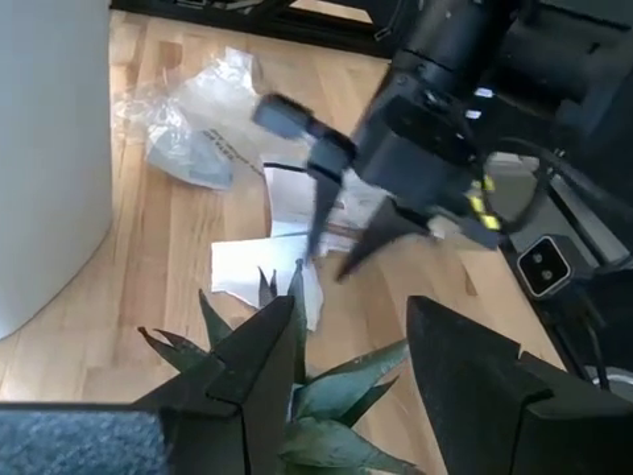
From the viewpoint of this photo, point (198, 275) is 31.8 centimetres away.
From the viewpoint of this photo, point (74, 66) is 20.8 centimetres away.
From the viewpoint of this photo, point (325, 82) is 56.1 centimetres away.
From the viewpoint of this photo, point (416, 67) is 25.2 centimetres away.
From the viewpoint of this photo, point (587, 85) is 21.3 centimetres away.
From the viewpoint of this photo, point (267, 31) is 60.1 centimetres away.
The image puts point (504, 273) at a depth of 41.1 centimetres.
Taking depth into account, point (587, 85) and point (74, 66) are 25.5 centimetres apart.
